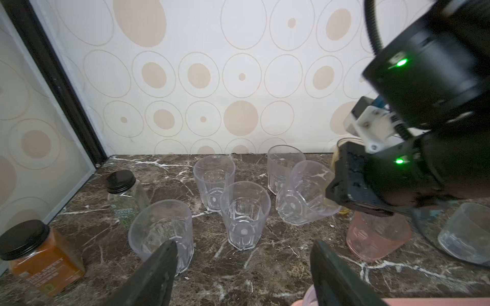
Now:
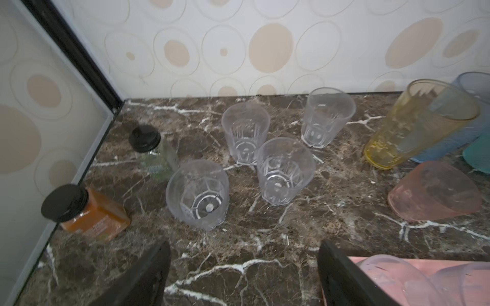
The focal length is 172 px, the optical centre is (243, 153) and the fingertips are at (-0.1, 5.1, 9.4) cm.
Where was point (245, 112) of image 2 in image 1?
[215, 162]
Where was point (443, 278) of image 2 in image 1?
out of view
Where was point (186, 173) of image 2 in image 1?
[154, 213]
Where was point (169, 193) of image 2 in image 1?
[132, 233]
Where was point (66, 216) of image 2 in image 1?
[18, 252]
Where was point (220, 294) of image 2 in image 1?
out of view
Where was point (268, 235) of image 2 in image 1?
[232, 282]
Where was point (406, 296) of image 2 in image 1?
out of view
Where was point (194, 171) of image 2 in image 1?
[162, 211]
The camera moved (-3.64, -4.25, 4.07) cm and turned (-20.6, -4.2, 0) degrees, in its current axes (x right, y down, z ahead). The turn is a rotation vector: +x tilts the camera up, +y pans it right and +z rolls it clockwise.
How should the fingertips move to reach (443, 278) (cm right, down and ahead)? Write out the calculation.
In image 1: out of view, so can't triangulate
Estimated depth ~ 19.3 cm
Right of the camera ~ 22.6 cm
Down from the camera ~ 13.2 cm
Offset = (right, down, depth) - fingertips = (22.6, 13.2, 19.3) - (-0.1, 5.1, 9.4) = (22.7, 8.1, 9.9) cm
Is that point where the fingertips would close? no
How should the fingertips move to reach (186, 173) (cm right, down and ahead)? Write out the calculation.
In image 1: (154, 213)
Lens distortion: small, but non-square pixels can throw off triangulation
Estimated depth ~ 26.1 cm
Right of the camera ~ -8.5 cm
Down from the camera ~ 2.8 cm
Offset = (right, down, depth) - fingertips = (-8.5, 2.8, 26.1) - (-0.1, 5.1, 9.4) = (-8.4, -2.3, 16.7) cm
Is that point where the fingertips would close? no
